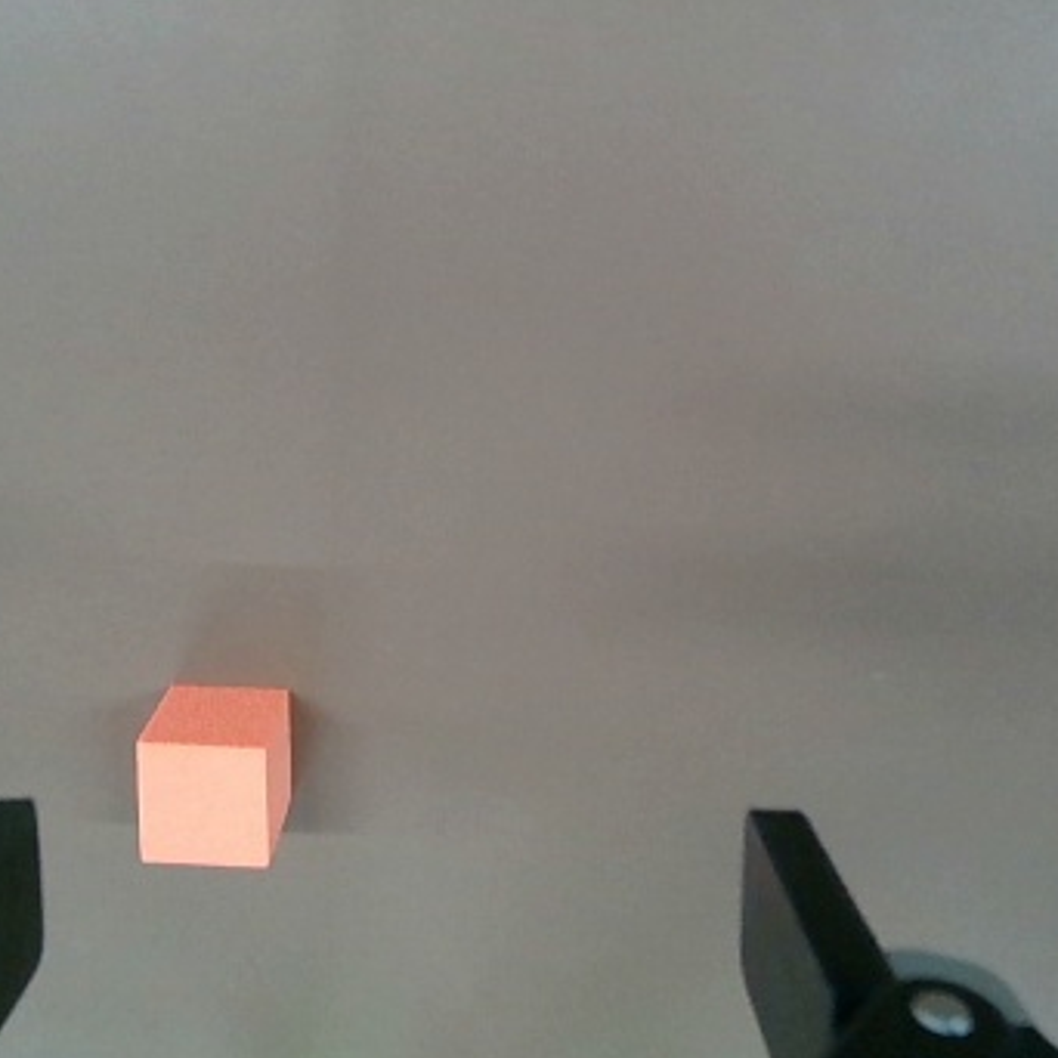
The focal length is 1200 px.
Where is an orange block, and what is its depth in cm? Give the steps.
Location: (215, 768)
Endpoints: (209, 865), (217, 689)
Apparent size = √((217 - 209)² + (865 - 689)²) = 176 px
Real size ≈ 8.2 cm
Distance = focal length · real size / apparent size = 1200 · 8.2 / 176 = 55.9 cm
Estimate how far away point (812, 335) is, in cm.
55.4
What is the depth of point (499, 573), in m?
0.586
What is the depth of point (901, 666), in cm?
59.4
